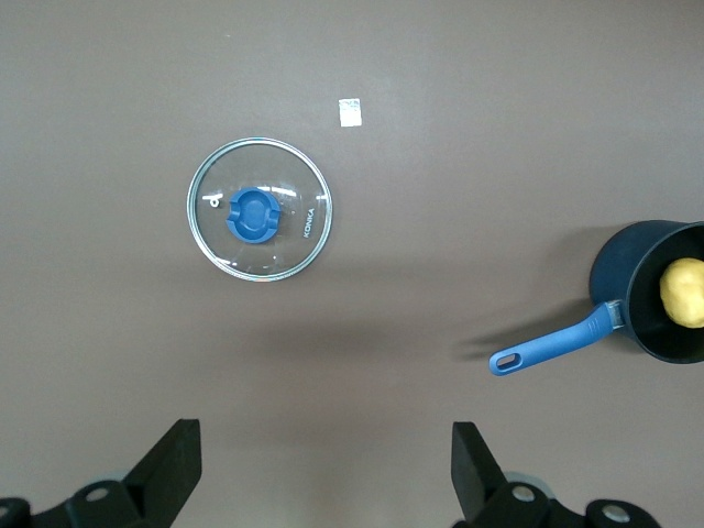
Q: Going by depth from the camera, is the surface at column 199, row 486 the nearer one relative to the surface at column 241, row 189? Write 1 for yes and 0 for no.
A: 0
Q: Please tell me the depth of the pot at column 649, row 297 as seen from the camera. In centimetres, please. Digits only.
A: 56.1
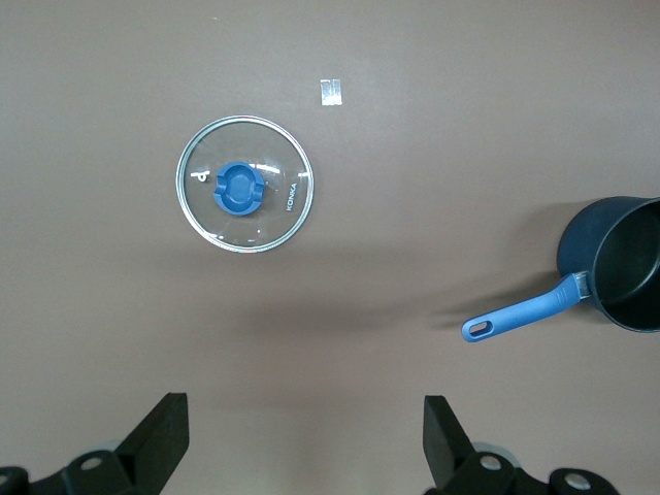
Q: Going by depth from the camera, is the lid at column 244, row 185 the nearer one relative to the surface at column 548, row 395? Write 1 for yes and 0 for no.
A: 1
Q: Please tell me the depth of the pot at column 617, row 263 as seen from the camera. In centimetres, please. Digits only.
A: 55.7
